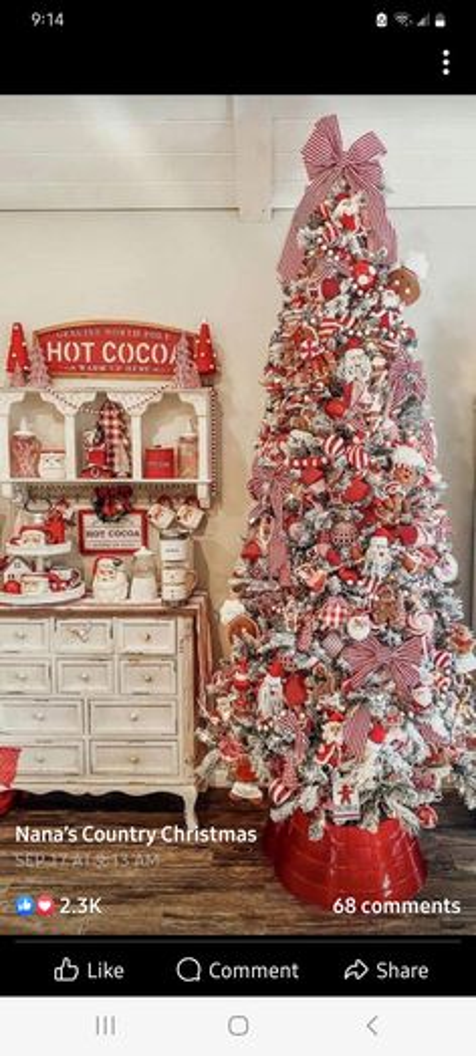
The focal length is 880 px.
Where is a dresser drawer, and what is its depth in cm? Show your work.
Location: (134, 758)
Endpoints: (91, 758), (176, 758)
Span in pixels = 176 - 91 = 85 px
True span ≈ 29.8 cm
Distance from the camera = focal length × true span / span in pixels = 880 × 29.8 / 85 = 308.5 cm
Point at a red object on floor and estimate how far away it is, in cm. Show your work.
Location: (345, 861)
Endpoints: (265, 851), (426, 871)
Span in pixels = √((426 - 265)² + (871 - 851)²) = 162 px
True span ≈ 48.2 cm
Distance from the camera = focal length × true span / span in pixels = 880 × 48.2 / 162 = 261.8 cm
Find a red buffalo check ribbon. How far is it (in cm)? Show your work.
Location: (323, 180)
Endpoints: (287, 281), (335, 117)
Span in pixels = √((335 - 287)² + (281 - 117)²) = 171 px
True span ≈ 48.8 cm
Distance from the camera = focal length × true span / span in pixels = 880 × 48.8 / 171 = 251.1 cm
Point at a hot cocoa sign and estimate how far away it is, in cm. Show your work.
Location: (113, 349)
Endpoints: (37, 343), (198, 349)
Span in pixels = √((198 - 37)² + (349 - 343)²) = 161 px
True span ≈ 58.4 cm
Distance from the camera = focal length × true span / span in pixels = 880 × 58.4 / 161 = 319.2 cm
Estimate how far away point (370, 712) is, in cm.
257.4
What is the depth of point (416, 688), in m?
2.58
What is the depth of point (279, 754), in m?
2.71
